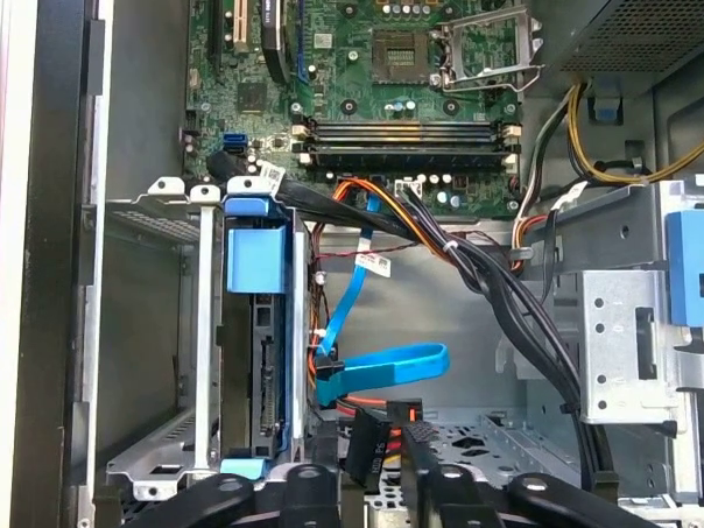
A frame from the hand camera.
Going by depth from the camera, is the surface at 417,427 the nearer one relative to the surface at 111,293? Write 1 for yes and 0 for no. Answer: 1
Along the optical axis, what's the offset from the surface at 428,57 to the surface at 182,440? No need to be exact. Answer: -11 cm
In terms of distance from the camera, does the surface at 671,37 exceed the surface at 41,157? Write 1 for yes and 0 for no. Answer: 1
